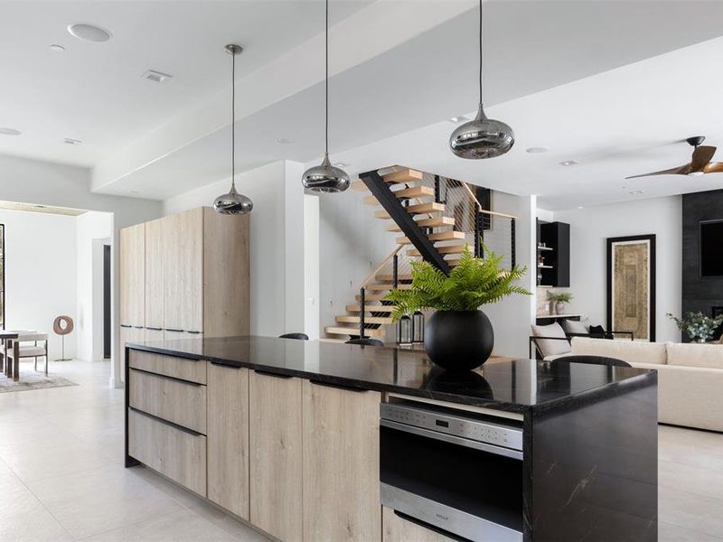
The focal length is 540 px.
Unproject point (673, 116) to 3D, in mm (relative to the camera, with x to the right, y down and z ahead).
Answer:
(2941, -1451, 5110)

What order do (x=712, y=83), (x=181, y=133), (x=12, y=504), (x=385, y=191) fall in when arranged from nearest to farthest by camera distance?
(x=12, y=504)
(x=712, y=83)
(x=181, y=133)
(x=385, y=191)

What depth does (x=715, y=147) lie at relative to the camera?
5.56 metres

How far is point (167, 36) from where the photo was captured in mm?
3685

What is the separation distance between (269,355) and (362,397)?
0.98 meters

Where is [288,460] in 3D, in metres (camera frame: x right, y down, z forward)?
(-0.33, 0.86, 2.46)

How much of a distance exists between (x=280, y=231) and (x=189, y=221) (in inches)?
42.6

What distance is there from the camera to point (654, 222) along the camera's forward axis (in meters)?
9.45

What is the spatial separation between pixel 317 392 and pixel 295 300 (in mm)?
3444

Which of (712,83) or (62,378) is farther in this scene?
(62,378)

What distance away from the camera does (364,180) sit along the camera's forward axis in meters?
7.74

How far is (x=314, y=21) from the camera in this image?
349 centimetres

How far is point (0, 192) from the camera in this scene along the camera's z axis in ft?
21.5

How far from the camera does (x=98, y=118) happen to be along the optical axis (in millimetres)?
5374

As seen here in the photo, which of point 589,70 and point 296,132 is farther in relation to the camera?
point 296,132

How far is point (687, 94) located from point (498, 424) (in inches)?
165

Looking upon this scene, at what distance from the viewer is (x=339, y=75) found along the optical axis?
11.4 ft

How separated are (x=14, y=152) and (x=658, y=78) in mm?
6851

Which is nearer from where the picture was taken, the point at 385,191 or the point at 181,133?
the point at 181,133

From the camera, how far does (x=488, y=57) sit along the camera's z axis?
10.2ft

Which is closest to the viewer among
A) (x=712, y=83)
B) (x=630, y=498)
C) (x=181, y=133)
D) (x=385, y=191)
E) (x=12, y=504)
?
(x=630, y=498)

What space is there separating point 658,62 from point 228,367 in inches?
146

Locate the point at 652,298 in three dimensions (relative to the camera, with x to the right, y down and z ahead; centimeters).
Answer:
(506, 48, 945)
